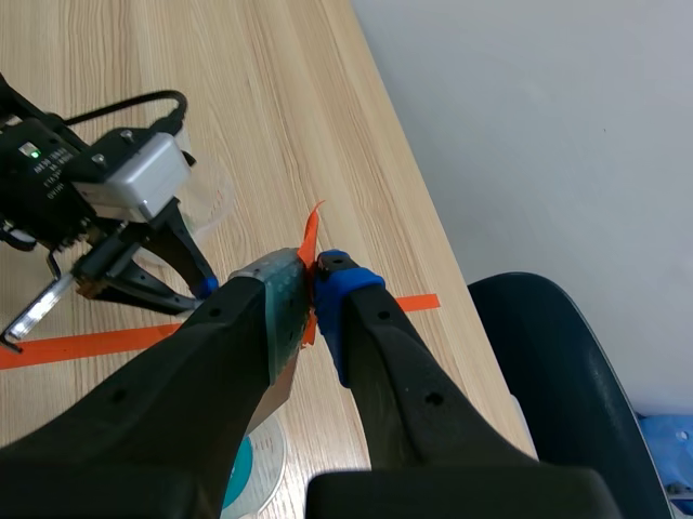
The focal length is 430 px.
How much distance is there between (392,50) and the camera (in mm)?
884

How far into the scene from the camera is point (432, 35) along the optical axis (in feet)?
2.75

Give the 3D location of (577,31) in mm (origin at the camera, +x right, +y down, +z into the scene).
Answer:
(410, -412, 763)

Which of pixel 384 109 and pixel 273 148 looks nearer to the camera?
pixel 273 148

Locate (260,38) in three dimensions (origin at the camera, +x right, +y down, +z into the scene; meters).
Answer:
(-0.141, -0.334, 0.641)

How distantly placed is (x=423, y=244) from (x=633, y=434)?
359 millimetres

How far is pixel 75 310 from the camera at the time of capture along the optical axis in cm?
36.4

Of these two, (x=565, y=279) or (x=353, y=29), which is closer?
(x=353, y=29)

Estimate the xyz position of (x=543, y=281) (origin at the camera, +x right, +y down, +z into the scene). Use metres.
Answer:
(0.269, 0.035, 0.596)

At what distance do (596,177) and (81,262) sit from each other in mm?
1032

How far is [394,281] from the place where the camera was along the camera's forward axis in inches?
21.63

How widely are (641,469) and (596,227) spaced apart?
0.70m

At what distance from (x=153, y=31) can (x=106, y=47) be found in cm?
7.0

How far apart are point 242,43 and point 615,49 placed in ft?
2.17

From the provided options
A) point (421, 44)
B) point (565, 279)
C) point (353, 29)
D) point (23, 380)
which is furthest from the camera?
point (565, 279)

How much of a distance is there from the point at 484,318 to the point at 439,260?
113 millimetres

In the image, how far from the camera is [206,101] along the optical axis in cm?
53.7

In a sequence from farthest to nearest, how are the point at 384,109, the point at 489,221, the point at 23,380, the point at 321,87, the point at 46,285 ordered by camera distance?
1. the point at 489,221
2. the point at 384,109
3. the point at 321,87
4. the point at 46,285
5. the point at 23,380

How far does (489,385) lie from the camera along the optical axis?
54.7 centimetres

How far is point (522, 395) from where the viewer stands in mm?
581

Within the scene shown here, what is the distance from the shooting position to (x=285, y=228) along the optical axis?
507 mm

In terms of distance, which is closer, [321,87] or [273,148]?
[273,148]

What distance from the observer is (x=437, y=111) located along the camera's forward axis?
0.96 meters
